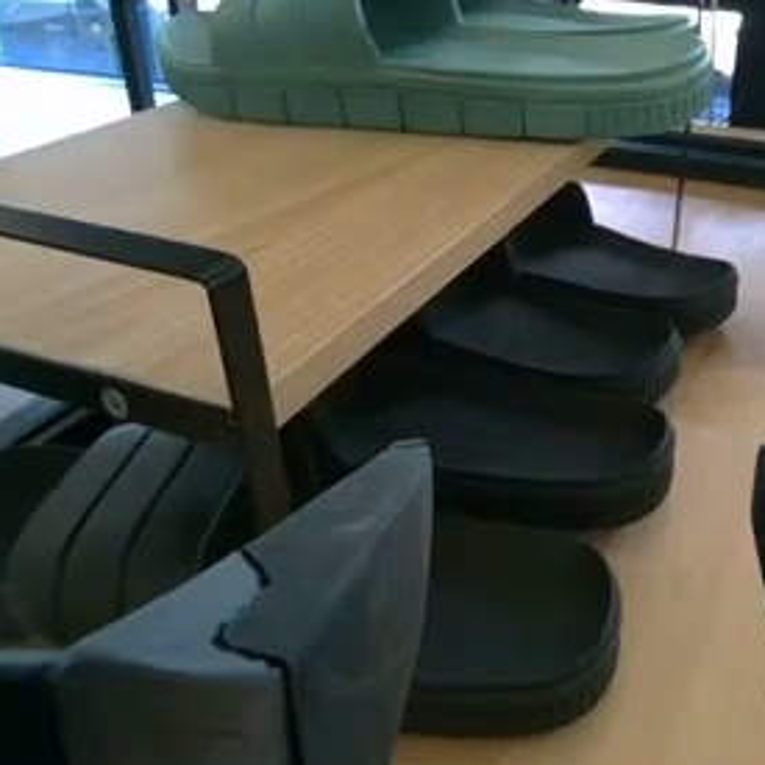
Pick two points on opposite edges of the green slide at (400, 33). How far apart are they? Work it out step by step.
True size: about 23.6 cm
Edges: (169, 19), (705, 52)
Apparent size = sqrt((705 - 169)^2 + (52 - 19)^2) = 537 px
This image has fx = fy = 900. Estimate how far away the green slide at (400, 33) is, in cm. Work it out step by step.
Distance = focal length * true size / apparent size = 900 * 23.6 / 537 = 39.6 cm
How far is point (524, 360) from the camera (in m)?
0.446
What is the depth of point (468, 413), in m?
0.398
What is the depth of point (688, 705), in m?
0.292
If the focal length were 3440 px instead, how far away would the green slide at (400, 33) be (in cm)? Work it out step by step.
Distance = focal length * true size / apparent size = 3440 * 23.6 / 537 = 151.2 cm
